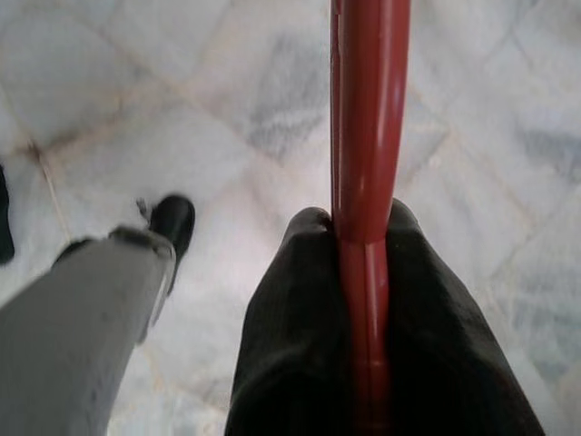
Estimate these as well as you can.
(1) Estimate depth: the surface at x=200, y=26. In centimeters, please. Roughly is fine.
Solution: 59 cm
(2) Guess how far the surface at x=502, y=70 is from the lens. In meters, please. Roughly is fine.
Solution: 0.67 m
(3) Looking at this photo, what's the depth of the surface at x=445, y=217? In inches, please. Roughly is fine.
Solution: 28 in
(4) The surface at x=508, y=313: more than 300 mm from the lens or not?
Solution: yes
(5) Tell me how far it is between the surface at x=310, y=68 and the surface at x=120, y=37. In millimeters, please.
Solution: 304 mm
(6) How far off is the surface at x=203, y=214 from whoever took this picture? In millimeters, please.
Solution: 639 mm
